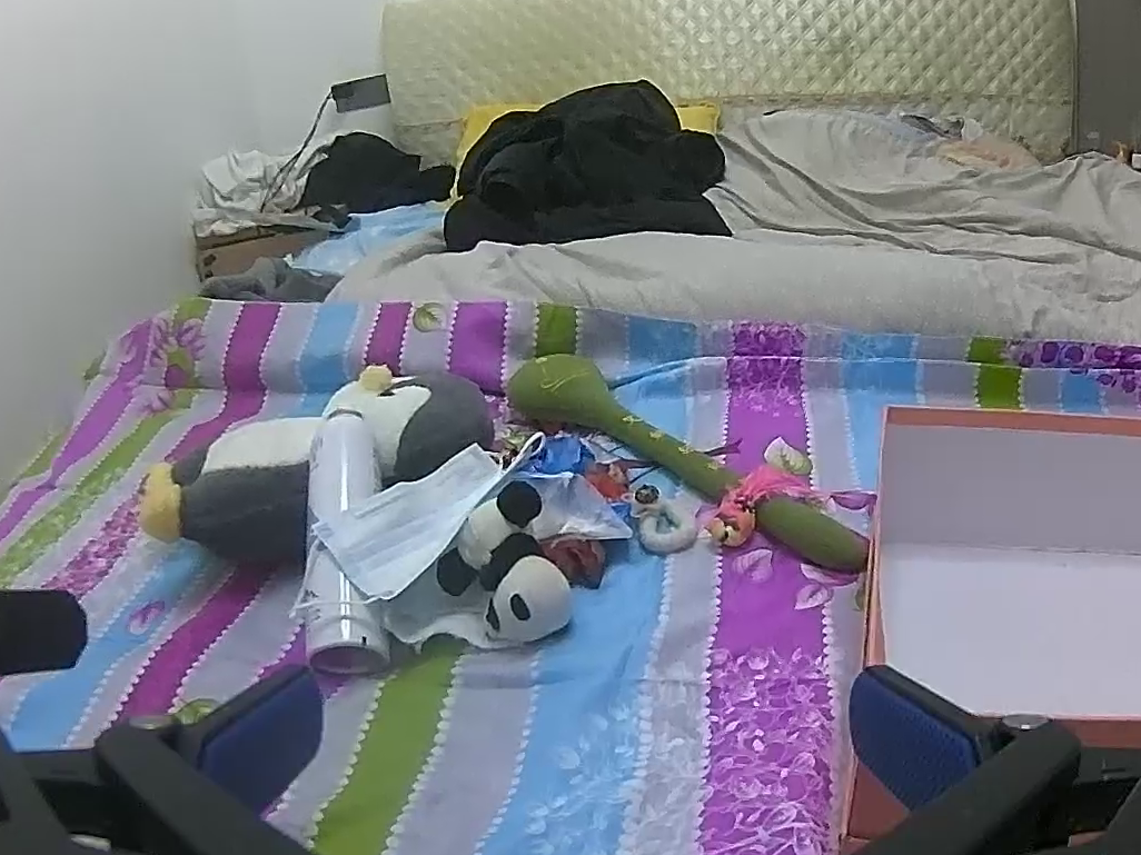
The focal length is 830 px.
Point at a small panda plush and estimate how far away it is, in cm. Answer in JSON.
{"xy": [496, 548], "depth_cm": 57.0}
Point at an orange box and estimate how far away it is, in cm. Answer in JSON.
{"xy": [1120, 578], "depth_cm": 52.1}
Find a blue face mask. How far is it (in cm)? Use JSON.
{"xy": [385, 544], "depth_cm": 58.6}
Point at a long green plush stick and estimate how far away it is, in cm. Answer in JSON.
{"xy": [552, 388], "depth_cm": 82.8}
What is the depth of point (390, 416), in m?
0.689
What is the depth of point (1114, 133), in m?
1.743
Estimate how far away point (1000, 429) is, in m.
0.535
